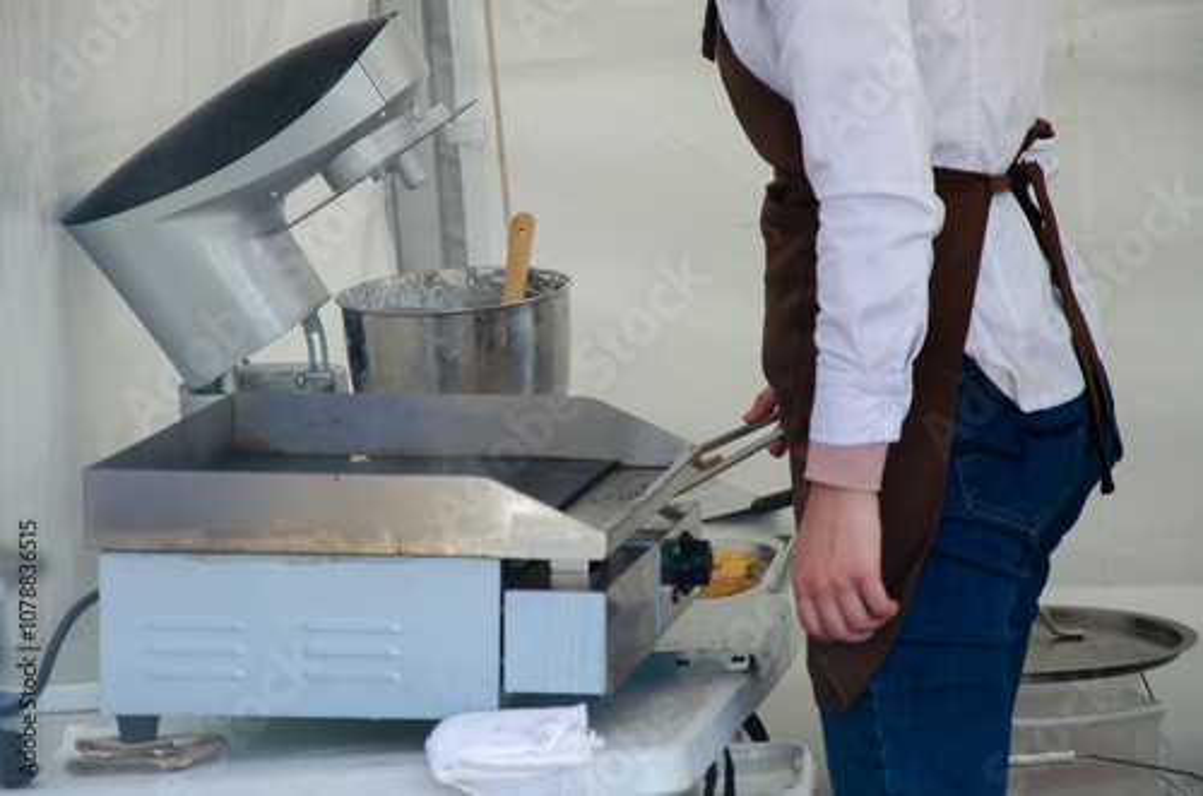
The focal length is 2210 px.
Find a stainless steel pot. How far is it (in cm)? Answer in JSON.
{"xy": [458, 333], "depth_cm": 266.5}
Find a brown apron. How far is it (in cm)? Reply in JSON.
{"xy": [929, 364], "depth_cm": 210.3}
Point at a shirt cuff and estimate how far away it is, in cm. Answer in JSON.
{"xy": [848, 465], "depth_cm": 203.1}
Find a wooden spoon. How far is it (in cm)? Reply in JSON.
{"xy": [518, 258], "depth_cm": 288.4}
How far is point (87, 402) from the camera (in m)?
2.734
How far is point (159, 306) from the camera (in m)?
2.605
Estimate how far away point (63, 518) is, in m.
2.653
